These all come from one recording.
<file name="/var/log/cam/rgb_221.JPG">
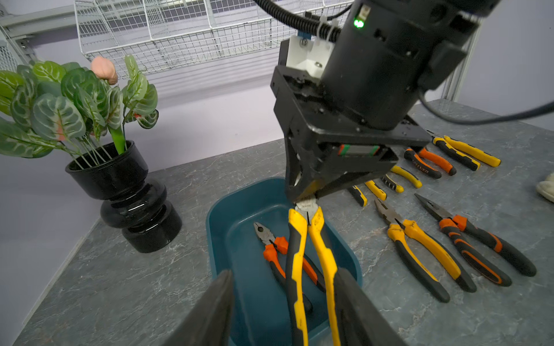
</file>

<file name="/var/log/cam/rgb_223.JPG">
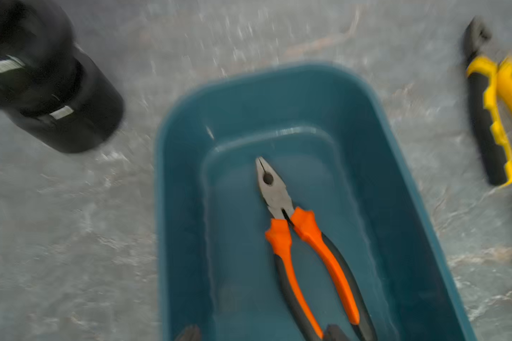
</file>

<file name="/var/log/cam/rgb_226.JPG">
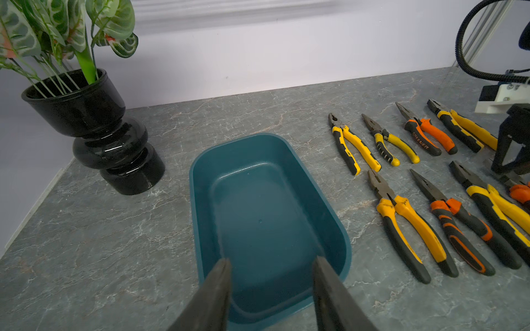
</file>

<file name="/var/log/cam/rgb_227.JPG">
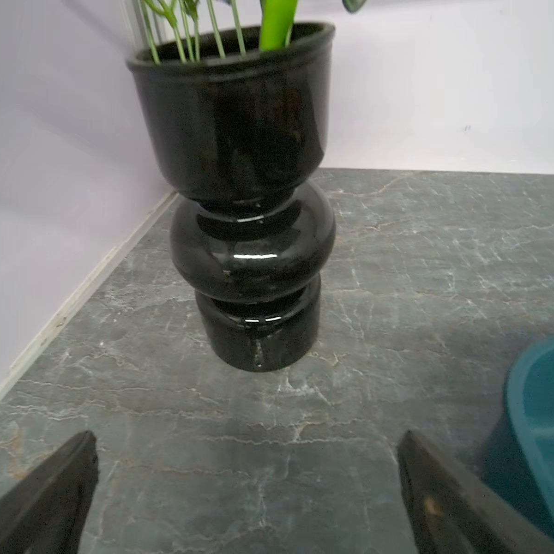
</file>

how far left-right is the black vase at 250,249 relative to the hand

Right by 0.2 inches.

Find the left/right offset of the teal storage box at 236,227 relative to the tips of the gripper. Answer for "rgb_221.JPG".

Left by 3.3 inches.

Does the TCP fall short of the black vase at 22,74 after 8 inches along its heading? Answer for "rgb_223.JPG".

No.

